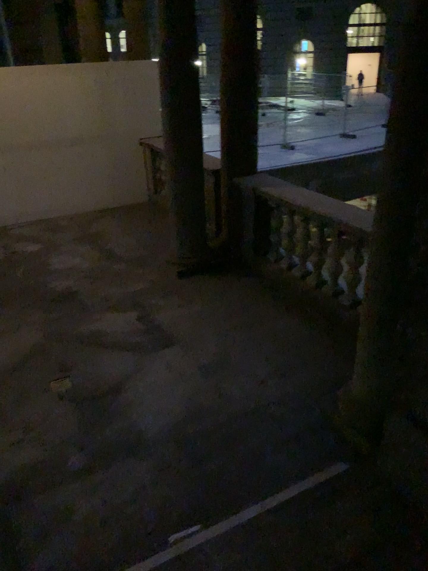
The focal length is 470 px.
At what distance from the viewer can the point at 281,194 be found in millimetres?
4562

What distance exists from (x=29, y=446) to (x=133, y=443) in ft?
2.20

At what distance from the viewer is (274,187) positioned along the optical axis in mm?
4680

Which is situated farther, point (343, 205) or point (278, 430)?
point (343, 205)

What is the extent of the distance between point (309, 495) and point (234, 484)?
0.46 meters

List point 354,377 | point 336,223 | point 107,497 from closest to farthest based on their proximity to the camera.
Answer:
point 107,497
point 354,377
point 336,223

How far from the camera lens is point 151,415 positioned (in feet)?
10.8

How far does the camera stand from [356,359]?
2906 millimetres

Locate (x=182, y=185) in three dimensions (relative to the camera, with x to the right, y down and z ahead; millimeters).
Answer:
(-314, -974, 4895)

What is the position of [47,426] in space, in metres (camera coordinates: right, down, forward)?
(-1.12, 0.99, 3.19)

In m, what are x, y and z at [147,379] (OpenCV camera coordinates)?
(-0.51, 0.77, 3.64)

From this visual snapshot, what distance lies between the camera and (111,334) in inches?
166

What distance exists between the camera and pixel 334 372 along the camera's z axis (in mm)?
3629

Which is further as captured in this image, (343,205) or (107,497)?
(343,205)

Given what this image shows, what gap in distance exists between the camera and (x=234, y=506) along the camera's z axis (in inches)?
101

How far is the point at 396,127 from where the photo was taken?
2.23 metres

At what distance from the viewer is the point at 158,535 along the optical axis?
7.97 feet

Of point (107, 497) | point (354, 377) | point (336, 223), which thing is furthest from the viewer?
point (336, 223)

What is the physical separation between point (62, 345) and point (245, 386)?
5.41 feet

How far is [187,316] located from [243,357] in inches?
31.9

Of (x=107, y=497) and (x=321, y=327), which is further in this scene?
(x=321, y=327)

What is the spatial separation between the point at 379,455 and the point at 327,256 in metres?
2.14

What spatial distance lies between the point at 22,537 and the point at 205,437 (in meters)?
1.17
